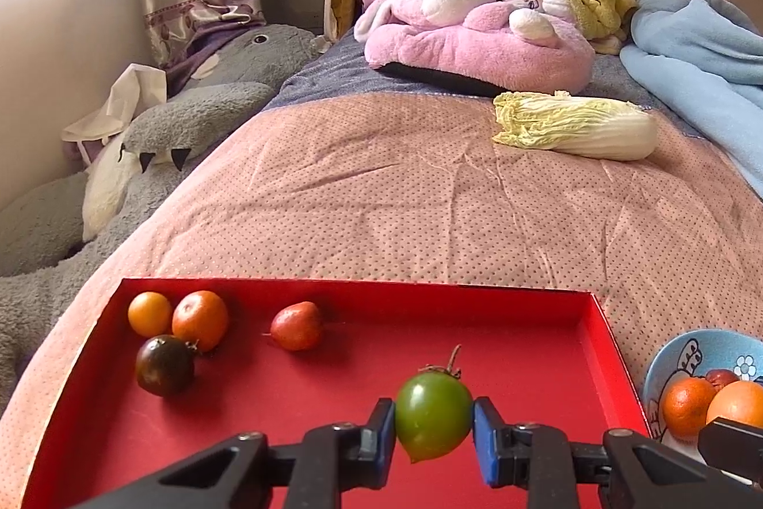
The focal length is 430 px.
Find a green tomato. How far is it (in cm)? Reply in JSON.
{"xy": [432, 402], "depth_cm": 13.8}
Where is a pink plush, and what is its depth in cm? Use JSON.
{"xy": [445, 23], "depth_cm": 56.4}
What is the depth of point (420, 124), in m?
0.498
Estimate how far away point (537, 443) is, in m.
0.097
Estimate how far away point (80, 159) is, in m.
0.871
